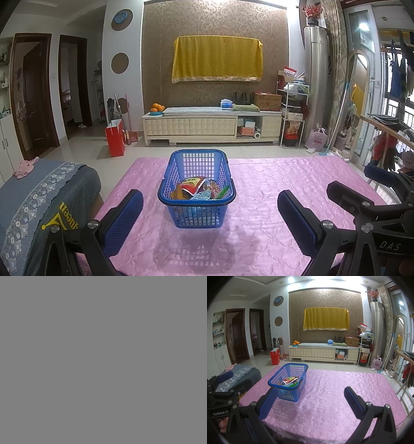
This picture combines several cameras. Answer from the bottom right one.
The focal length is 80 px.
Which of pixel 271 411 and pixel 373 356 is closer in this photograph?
pixel 271 411

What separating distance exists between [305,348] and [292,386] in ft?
4.436

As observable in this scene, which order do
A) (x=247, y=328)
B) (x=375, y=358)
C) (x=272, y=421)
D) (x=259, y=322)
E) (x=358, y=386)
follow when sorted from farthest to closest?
(x=259, y=322)
(x=247, y=328)
(x=375, y=358)
(x=358, y=386)
(x=272, y=421)

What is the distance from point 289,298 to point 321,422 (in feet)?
7.219

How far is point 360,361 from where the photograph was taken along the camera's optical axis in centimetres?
140.4

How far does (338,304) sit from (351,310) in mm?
304

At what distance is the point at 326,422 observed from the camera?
9.82 inches

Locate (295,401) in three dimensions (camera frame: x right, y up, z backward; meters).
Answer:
(-0.072, -0.179, -0.343)

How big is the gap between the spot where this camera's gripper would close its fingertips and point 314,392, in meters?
0.306

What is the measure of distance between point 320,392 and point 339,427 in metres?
0.219

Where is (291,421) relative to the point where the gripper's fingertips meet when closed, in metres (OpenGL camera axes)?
(-0.078, -0.196, -0.125)

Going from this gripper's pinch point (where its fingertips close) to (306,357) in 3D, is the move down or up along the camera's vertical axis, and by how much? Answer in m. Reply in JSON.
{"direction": "up", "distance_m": 0.175}

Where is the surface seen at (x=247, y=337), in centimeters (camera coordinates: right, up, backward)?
(-197.0, 83.0, -181.4)

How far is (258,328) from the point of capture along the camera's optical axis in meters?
2.466

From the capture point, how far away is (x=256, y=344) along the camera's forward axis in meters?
2.995

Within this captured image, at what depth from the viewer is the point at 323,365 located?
1.537 meters

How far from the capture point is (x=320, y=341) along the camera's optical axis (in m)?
1.767

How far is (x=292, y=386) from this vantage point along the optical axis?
0.301 metres

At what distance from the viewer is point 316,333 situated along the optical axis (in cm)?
171.4

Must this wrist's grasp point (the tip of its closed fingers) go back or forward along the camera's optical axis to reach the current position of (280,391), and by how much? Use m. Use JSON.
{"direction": "forward", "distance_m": 0.185}

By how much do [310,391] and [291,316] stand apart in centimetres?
179.3

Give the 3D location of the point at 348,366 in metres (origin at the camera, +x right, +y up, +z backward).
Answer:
(0.758, -0.051, -1.453)

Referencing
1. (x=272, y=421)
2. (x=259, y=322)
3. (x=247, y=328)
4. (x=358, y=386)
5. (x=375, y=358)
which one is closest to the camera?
(x=272, y=421)

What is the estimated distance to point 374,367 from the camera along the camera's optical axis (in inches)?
49.71

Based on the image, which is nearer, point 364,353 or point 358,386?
point 358,386

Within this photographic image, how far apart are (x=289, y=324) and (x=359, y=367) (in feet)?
6.052

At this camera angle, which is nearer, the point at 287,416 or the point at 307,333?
the point at 287,416
